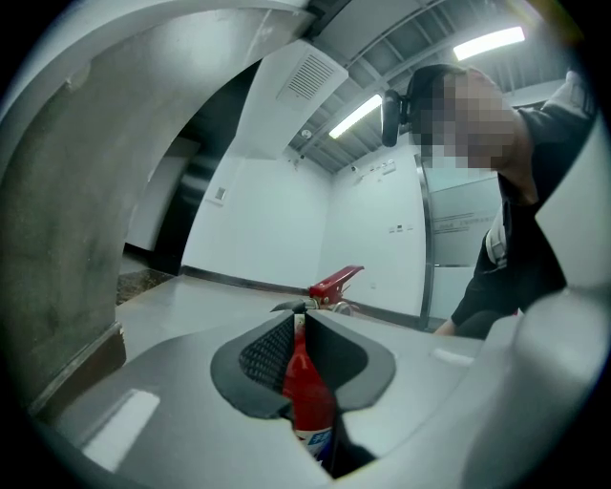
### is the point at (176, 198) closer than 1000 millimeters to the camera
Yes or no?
No

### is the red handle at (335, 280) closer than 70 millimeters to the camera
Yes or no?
No

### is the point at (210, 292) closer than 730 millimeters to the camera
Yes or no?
No

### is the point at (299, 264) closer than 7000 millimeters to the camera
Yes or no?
Yes

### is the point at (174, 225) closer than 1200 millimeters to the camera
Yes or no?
No

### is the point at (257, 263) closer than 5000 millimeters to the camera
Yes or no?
Yes

